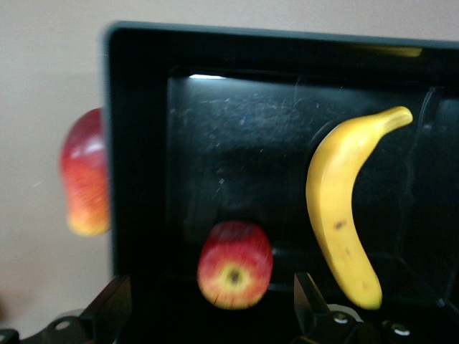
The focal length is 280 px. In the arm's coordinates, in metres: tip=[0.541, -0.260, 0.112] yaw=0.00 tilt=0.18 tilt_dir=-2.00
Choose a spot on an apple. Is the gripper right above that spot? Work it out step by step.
Apple: at (235, 264)
Spot straight below the gripper: (230, 207)
Offset right in the image ≈ 0.009 m
Offset up in the image ≈ -0.024 m
Image right, in the arm's axes = (cos(yaw), sin(yaw)) = (cos(0.00), sin(0.00)) = (1.000, 0.000)
Image up, in the arm's axes = (-sin(yaw), cos(yaw)) = (0.000, 1.000)
Move = offset right · image right + offset up · image up = 0.009 · (1.000, 0.000) + (-0.024) · (0.000, 1.000) = (0.009, -0.024) m
Target = tip + move = (0.541, -0.260) + (0.009, -0.024) = (0.550, -0.284) m
Distance to move = √(0.009² + (-0.024)²) = 0.026 m
Lined up (within 0.02 m)? 0.026 ≥ 0.02, so no
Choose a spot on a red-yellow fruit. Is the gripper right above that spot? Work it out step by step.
Red-yellow fruit: at (86, 173)
Spot straight below the gripper: (230, 207)
Offset right in the image ≈ -0.110 m
Offset up in the image ≈ 0.050 m
Image right, in the arm's axes = (cos(yaw), sin(yaw)) = (cos(0.00), sin(0.00)) = (1.000, 0.000)
Image up, in the arm's axes = (-sin(yaw), cos(yaw)) = (0.000, 1.000)
Move = offset right · image right + offset up · image up = -0.110 · (1.000, 0.000) + 0.050 · (0.000, 1.000) = (-0.110, 0.050) m
Target = tip + move = (0.541, -0.260) + (-0.110, 0.050) = (0.431, -0.210) m
Distance to move = √((-0.110)² + 0.050²) = 0.121 m
Lined up (within 0.02 m)? 0.121 ≥ 0.02, so no
